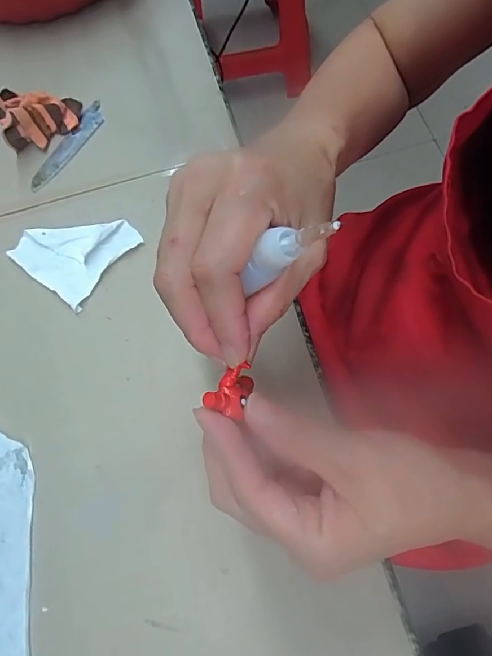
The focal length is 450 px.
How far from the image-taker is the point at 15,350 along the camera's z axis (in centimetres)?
33.9

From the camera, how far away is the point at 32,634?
0.926 ft

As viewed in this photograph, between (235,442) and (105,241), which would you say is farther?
(105,241)

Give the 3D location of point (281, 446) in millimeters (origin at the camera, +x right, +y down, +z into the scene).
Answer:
(16, 52, 195)

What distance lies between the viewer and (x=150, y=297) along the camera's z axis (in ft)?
1.154

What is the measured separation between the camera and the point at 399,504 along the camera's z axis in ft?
0.618

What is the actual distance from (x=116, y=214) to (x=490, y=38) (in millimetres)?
300

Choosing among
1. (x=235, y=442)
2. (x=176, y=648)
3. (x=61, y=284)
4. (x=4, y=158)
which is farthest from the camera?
(x=4, y=158)

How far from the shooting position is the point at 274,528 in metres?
0.187

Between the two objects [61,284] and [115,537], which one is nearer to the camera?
[115,537]

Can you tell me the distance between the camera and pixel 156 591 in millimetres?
289

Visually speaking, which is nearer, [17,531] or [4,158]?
[17,531]

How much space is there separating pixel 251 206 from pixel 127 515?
0.240 meters

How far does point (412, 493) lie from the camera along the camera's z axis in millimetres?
192

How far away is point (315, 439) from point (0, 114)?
404 mm

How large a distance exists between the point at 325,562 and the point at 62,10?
52.2cm

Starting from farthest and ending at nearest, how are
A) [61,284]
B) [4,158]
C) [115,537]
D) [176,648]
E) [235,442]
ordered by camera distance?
1. [4,158]
2. [61,284]
3. [115,537]
4. [176,648]
5. [235,442]

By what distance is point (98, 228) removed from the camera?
0.371 m

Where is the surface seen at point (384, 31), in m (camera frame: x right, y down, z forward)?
(0.101, -0.215, 0.326)

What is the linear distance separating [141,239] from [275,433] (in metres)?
0.231

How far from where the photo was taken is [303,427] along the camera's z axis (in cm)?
19.9

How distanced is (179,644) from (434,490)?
0.634ft

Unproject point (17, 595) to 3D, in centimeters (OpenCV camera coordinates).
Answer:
(-14.8, 17.3, 29.1)
